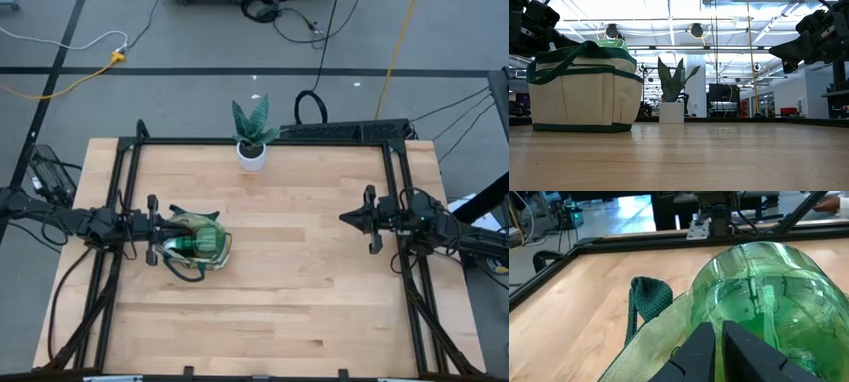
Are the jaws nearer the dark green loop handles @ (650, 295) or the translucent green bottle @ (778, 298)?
the translucent green bottle
